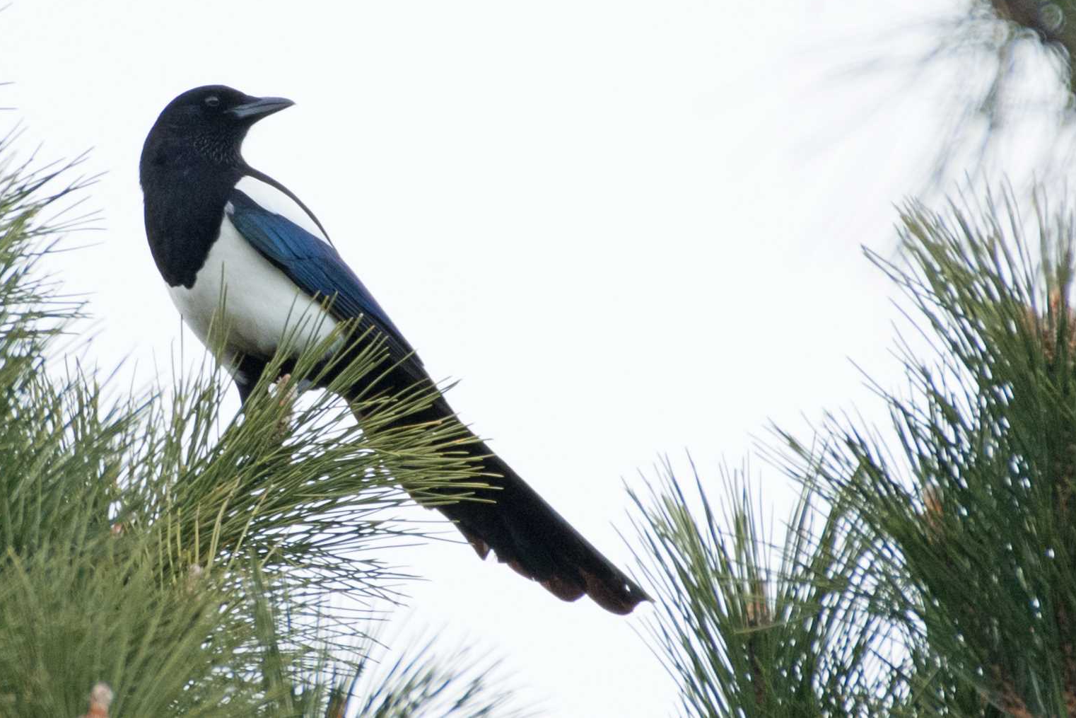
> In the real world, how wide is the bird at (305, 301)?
0.10 meters
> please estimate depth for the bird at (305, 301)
1.47 meters
